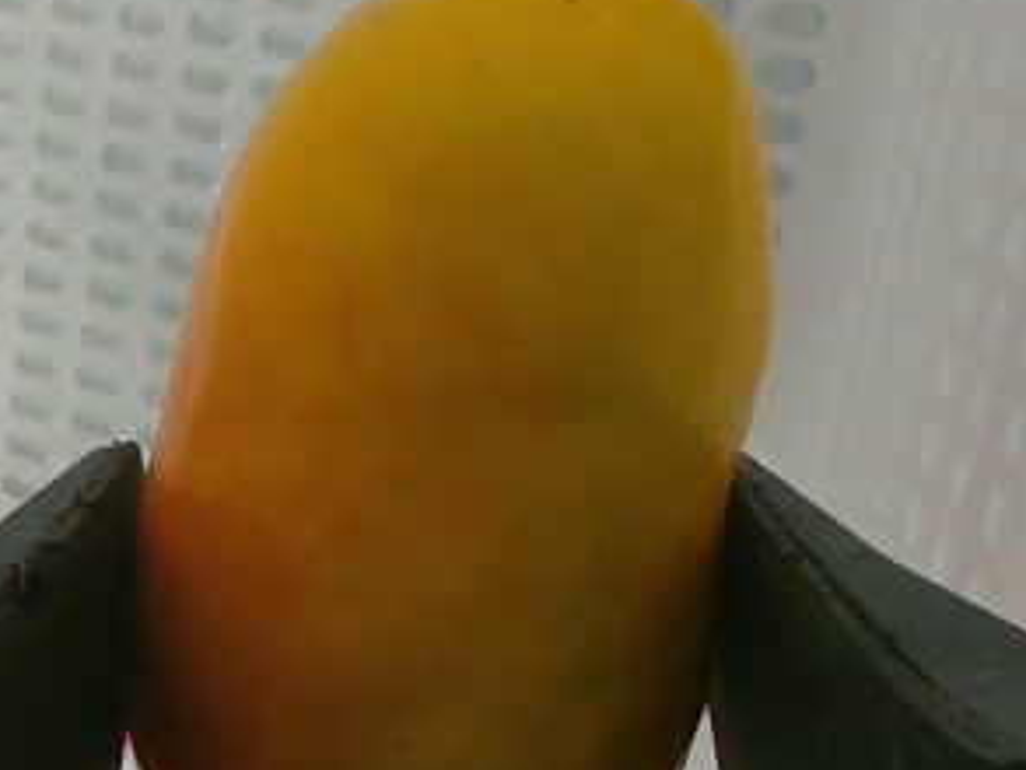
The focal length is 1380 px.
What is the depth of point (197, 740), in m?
0.13
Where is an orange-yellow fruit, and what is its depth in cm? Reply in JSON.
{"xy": [474, 348], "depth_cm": 11.6}
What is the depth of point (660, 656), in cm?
12.5
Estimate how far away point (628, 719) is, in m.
0.12
